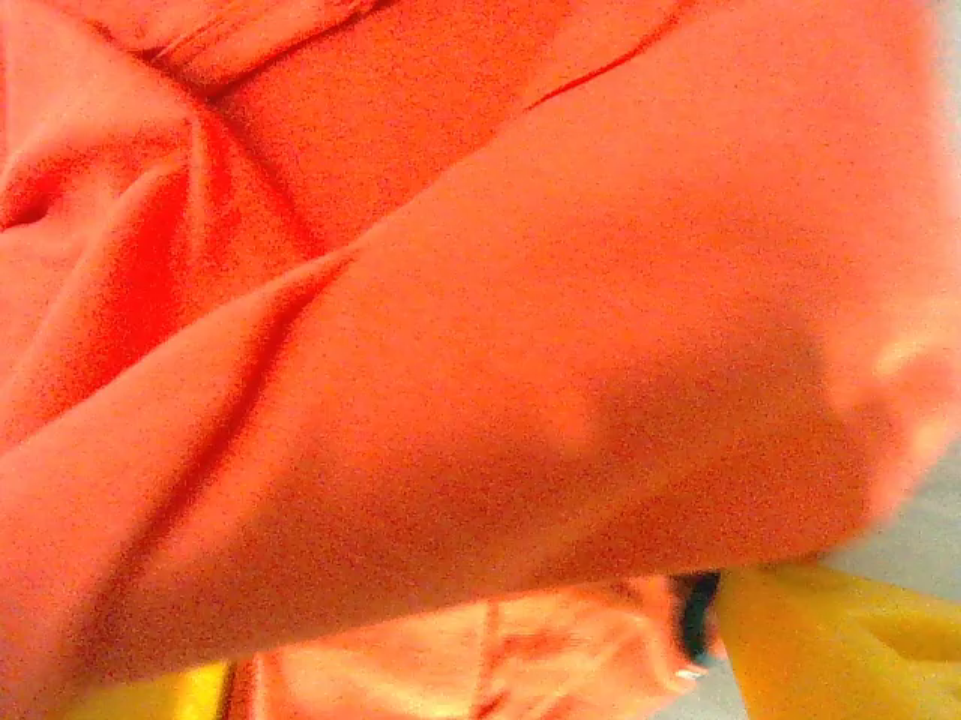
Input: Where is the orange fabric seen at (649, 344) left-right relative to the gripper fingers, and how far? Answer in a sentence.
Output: The side-to-side move that centers the gripper on the orange fabric seen at (649, 344) is 2.0 centimetres to the right.
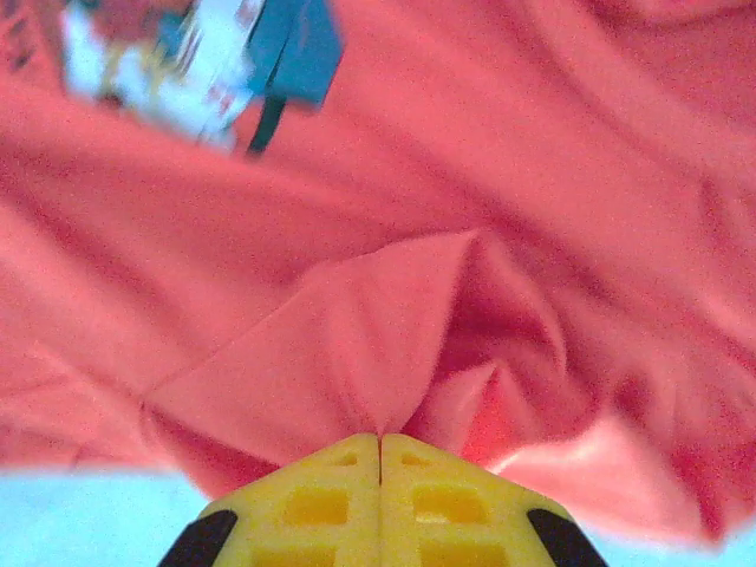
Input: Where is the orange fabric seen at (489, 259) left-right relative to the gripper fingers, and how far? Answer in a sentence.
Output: The side-to-side move that centers the gripper on the orange fabric seen at (489, 259) is 3.0 centimetres to the right.
